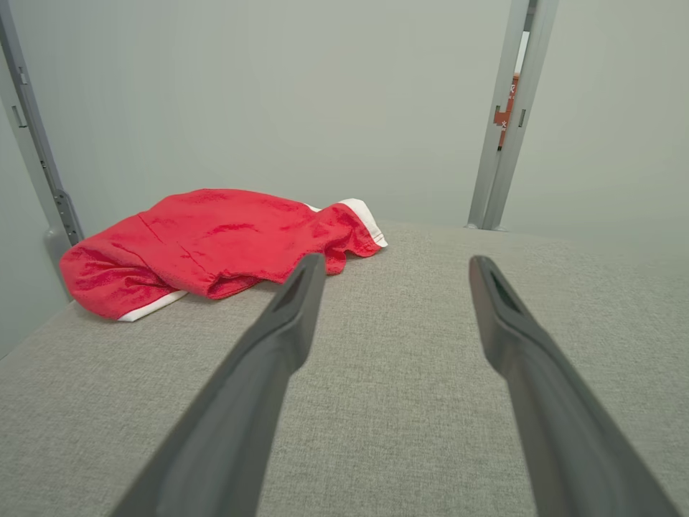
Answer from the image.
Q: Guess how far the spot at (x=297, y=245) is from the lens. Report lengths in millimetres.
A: 363 millimetres
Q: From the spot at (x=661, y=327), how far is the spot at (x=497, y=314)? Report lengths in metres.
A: 0.329 metres
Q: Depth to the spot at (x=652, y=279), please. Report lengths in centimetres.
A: 35.7 centimetres
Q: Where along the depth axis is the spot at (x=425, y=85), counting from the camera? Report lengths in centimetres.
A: 66.4 centimetres
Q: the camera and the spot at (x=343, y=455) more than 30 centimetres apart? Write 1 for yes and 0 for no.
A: 0
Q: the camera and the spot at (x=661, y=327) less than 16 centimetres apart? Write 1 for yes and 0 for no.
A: 0
